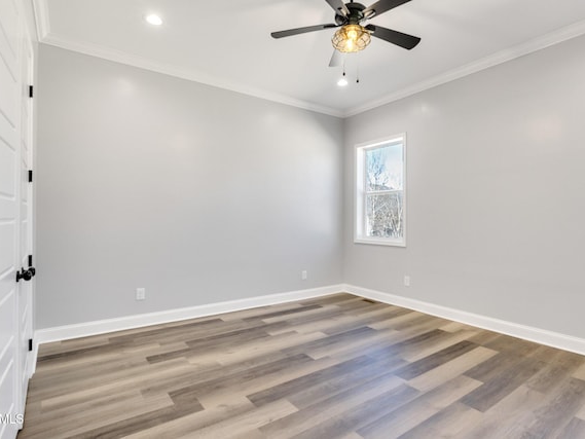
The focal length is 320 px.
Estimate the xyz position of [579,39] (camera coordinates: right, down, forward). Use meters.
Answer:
(2.55, -1.60, 2.84)

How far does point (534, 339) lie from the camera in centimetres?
309

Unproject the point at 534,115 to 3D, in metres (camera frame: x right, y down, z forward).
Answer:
(2.35, -1.01, 3.12)

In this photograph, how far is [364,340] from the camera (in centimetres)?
317

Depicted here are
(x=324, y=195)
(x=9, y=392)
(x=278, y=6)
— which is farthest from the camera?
(x=324, y=195)

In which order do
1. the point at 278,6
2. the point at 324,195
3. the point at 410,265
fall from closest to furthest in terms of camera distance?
the point at 278,6, the point at 410,265, the point at 324,195

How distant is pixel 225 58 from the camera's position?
3.50 metres

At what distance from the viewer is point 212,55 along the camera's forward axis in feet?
11.3

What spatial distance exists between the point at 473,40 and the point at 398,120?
54.8 inches

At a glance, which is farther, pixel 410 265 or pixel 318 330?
pixel 410 265

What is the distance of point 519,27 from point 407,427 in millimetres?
3373

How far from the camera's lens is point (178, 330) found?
3.43 metres

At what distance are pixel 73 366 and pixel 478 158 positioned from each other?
4326mm

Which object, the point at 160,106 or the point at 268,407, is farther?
the point at 160,106

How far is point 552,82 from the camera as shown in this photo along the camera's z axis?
3.00 meters

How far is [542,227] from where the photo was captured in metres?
3.06

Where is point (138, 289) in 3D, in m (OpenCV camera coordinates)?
(-1.66, 0.75, 3.52)

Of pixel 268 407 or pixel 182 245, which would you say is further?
pixel 182 245

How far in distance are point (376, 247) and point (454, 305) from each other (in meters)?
1.31

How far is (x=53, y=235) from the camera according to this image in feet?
10.1

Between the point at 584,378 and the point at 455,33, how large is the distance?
3.04m

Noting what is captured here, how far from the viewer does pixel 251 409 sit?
79.9 inches

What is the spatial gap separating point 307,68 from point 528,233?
291 centimetres
